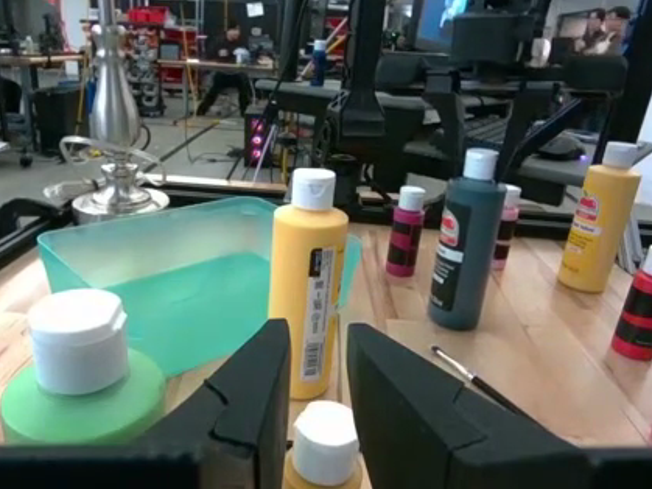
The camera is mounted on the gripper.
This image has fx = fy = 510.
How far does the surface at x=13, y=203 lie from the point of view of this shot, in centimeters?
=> about 59.2 cm
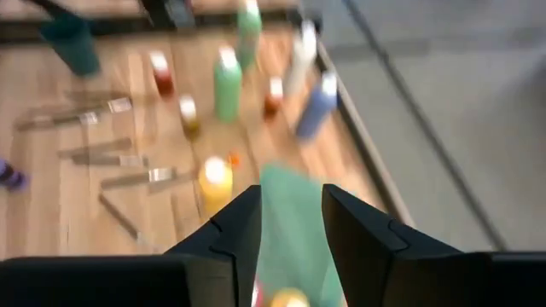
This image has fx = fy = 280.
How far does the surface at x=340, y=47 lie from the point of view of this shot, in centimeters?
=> about 213.9 cm
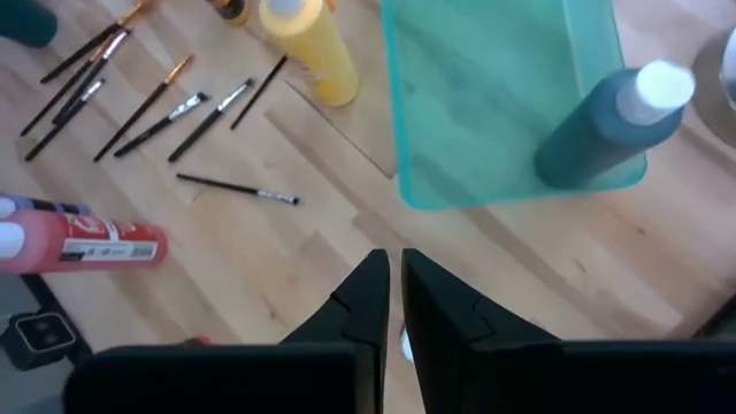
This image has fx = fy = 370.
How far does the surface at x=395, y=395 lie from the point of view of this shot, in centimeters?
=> about 34.9 cm
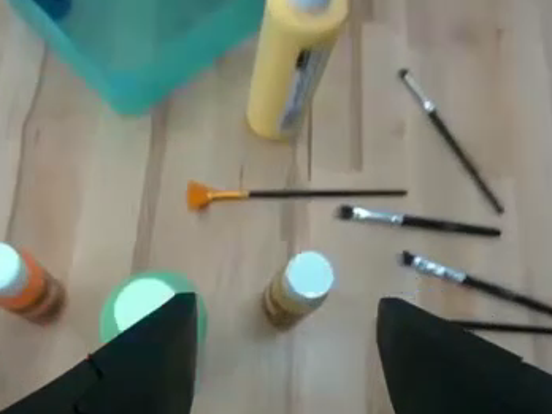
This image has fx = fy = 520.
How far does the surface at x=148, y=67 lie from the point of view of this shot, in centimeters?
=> about 37.9 cm
